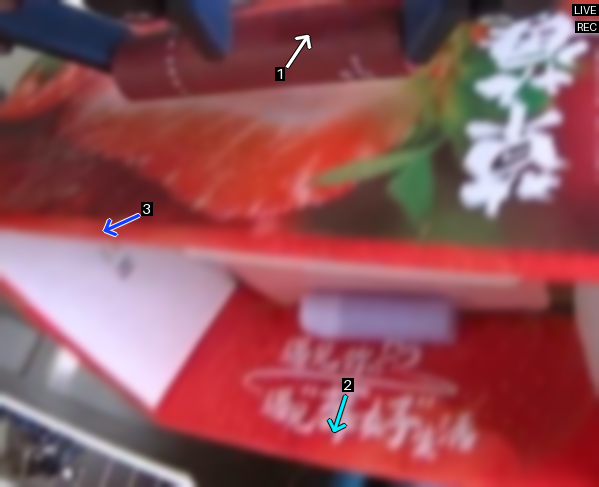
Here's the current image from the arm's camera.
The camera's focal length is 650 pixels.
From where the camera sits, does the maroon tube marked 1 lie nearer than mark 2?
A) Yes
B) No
A
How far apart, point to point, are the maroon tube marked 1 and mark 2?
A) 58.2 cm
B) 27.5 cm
B
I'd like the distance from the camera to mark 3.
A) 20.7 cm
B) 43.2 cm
A
